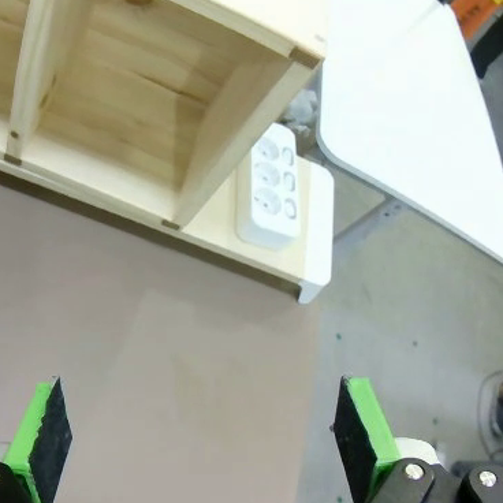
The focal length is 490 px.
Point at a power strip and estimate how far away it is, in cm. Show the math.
Pixel: (278, 183)
Edge pixels: (238, 187), (297, 187)
Span in the image = 297 − 238 = 59 px
Actual span ≈ 7.6 cm
Depth = focal length × actual span / span in the image = 490 × 7.6 / 59 = 63.1 cm
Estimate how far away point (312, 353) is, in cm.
63.2
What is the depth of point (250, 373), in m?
0.584
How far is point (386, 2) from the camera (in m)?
1.279
